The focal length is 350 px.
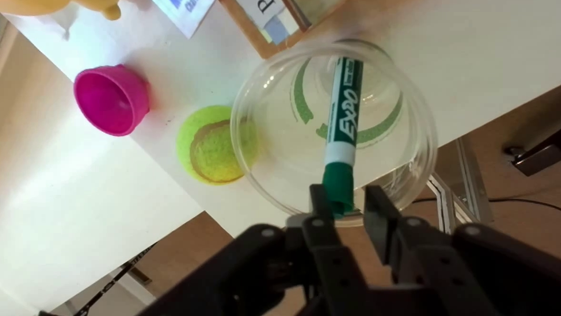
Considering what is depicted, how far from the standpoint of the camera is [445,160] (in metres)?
1.075

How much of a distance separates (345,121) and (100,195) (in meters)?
0.728

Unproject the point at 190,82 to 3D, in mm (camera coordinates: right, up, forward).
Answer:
(-73, 61, 286)

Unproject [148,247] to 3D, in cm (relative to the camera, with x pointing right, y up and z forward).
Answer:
(-30.6, -20.8, 81.4)

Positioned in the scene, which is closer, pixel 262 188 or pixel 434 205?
pixel 262 188

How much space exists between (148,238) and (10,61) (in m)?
0.432

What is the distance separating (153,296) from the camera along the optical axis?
2.628 m

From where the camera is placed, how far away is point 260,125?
0.910 ft

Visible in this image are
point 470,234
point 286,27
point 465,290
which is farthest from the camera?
point 286,27

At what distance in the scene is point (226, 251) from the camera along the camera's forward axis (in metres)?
0.110

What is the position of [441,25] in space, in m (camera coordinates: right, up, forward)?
(0.095, 0.078, 0.207)

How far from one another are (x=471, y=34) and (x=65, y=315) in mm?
1590

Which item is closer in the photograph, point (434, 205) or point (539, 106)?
point (539, 106)

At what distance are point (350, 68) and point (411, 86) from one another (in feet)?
0.155

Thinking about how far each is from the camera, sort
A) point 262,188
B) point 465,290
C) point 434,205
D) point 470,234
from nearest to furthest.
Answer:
point 465,290
point 470,234
point 262,188
point 434,205

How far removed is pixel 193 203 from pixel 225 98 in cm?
43.6

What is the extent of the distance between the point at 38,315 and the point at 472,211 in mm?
1432

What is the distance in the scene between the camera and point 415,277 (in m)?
0.102

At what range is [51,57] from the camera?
32.2 cm

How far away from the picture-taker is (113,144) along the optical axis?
0.671 m

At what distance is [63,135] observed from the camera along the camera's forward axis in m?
0.704

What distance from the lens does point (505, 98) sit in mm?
219

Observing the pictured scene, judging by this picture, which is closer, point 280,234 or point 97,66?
point 280,234
